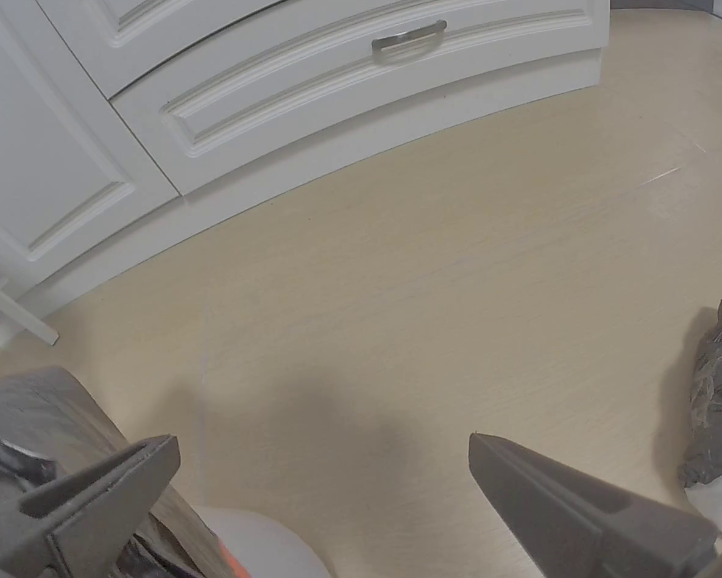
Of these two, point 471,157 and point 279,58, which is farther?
point 471,157

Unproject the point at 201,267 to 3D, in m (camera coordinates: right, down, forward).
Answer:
(-0.247, -0.034, 0.454)

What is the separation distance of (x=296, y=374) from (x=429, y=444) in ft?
0.478

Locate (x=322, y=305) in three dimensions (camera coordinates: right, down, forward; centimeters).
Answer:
(-4.3, 1.8, 35.3)

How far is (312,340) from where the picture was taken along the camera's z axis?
330 millimetres

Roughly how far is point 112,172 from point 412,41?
47.1cm

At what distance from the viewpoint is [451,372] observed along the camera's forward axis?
0.903ft

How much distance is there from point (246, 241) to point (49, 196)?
1.133ft

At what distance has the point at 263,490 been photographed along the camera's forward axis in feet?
0.818

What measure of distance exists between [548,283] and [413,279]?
0.457ft

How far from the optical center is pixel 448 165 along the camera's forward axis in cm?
43.8

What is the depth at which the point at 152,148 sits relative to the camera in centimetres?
36.5

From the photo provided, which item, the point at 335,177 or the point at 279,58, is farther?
the point at 335,177

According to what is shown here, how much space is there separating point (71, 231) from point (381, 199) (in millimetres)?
526

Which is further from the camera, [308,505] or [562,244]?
[562,244]

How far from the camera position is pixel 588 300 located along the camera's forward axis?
0.275 metres

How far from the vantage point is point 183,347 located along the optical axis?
37.1 centimetres

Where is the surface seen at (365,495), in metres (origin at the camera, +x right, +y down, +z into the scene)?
(0.007, 0.167, 0.232)

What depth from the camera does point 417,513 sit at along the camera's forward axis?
8.46 inches

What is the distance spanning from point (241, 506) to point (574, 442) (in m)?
0.290

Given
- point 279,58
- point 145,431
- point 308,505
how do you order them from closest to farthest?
point 308,505 → point 145,431 → point 279,58

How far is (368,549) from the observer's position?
20.6cm

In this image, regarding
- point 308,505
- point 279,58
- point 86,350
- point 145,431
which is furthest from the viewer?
point 86,350
